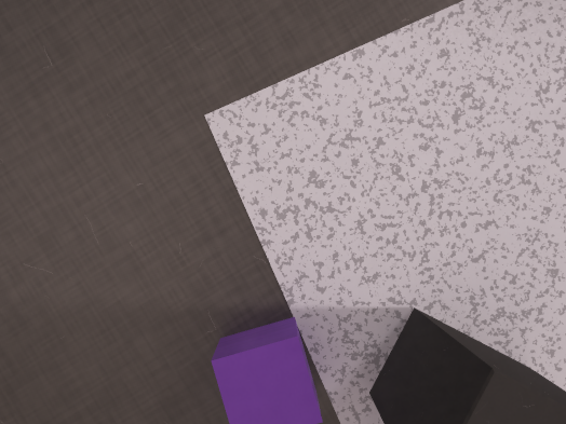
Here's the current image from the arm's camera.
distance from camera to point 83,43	265 mm.
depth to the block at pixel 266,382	230 mm.
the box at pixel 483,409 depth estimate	171 mm.
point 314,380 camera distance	270 mm.
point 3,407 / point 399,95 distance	249 mm.
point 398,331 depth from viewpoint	269 mm.
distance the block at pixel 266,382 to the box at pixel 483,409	92 mm.
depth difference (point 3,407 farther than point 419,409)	62 mm.
